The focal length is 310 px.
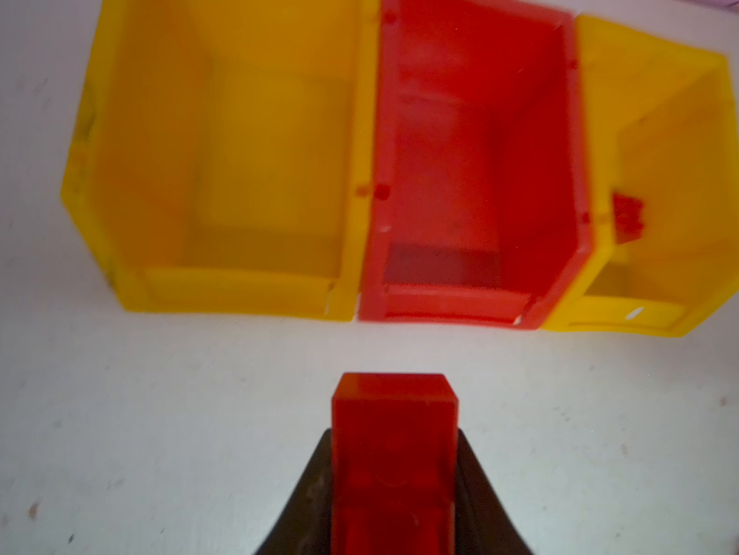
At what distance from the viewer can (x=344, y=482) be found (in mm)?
70

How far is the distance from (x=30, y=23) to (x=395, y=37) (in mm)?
241

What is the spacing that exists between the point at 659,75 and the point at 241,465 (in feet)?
1.20

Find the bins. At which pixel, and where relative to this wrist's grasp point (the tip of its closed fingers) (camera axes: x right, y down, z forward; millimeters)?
[447, 299], offset (41, -37, 87)

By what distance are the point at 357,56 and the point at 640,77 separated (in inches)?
7.98

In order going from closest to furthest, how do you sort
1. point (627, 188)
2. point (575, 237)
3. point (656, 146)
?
point (575, 237), point (656, 146), point (627, 188)

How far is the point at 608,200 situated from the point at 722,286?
107 millimetres

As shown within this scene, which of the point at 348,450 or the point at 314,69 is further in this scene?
the point at 314,69

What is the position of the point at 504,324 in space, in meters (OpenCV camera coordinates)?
(0.086, 0.028, 0.193)

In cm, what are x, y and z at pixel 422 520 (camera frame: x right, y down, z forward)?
(1.1, 4.6, 6.3)

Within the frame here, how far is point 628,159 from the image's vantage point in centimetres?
24.8

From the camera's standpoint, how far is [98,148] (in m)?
0.14

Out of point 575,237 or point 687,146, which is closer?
point 575,237

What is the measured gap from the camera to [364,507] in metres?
0.07

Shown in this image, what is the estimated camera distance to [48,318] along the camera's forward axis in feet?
0.63

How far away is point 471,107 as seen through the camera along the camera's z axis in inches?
9.63

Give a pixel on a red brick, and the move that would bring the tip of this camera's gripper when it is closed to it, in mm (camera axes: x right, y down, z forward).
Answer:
[394,403], offset (0, -23, -24)

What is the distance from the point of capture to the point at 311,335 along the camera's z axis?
210 mm

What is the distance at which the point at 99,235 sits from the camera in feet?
0.47
